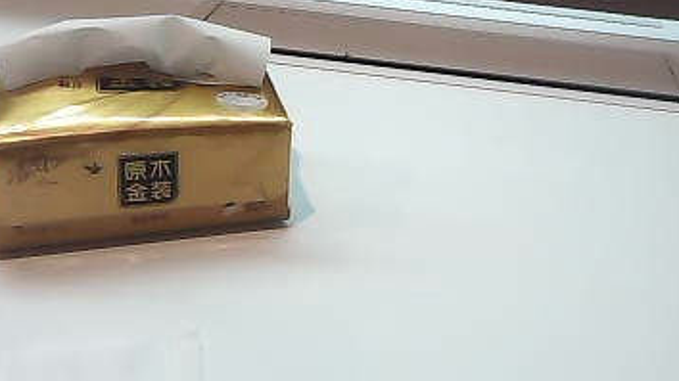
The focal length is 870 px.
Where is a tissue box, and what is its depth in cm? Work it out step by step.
Location: (106, 156)
Edges: (125, 66), (148, 239)
Apparent size = √((148 − 125)² + (239 − 66)²) = 175 px
Physical size ≈ 8.4 cm
Distance = focal length × physical size ÷ apparent size = 870 × 8.4 ÷ 175 = 41.8 cm
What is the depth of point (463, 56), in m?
0.670
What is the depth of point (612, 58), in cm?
70.1
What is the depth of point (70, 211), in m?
0.394
